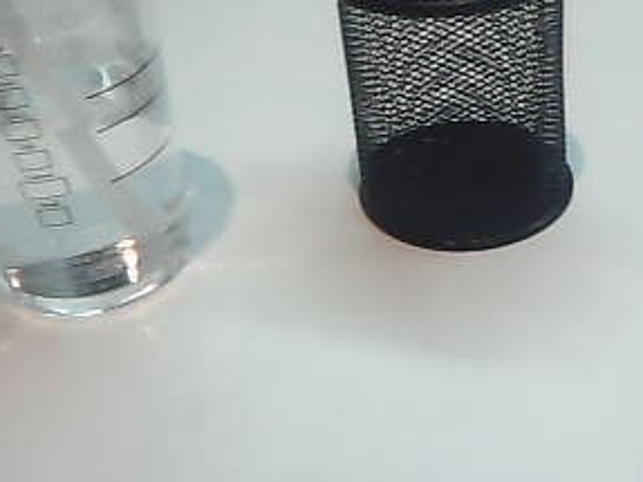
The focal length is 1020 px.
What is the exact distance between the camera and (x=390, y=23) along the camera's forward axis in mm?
316

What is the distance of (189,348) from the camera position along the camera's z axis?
345 mm

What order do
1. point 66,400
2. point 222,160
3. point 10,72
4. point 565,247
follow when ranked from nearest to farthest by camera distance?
point 10,72, point 66,400, point 565,247, point 222,160

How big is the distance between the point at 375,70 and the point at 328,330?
8.8 centimetres

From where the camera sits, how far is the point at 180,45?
0.54 metres

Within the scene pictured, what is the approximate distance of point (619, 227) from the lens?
14.42 inches

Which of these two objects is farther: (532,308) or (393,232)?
(393,232)

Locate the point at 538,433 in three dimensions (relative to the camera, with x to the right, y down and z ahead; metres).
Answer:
(0.063, 0.056, 0.294)

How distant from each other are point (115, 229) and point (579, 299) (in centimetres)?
15.8

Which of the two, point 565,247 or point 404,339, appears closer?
point 404,339

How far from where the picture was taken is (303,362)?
0.33 m

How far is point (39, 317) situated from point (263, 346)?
0.08 metres

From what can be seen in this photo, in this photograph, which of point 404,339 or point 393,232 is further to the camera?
point 393,232

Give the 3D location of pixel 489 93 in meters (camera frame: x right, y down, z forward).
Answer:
(0.056, -0.049, 0.332)

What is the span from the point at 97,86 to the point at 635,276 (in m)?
0.19

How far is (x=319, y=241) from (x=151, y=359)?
0.08 m

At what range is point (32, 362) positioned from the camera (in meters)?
0.35

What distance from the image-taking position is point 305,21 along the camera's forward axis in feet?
1.79

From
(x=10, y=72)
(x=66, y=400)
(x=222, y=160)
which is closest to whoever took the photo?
(x=10, y=72)

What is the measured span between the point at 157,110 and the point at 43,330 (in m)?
0.09

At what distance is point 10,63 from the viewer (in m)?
0.31

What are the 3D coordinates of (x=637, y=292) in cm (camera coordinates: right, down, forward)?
(10.6, 1.8, 33.7)

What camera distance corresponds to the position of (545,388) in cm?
30.8
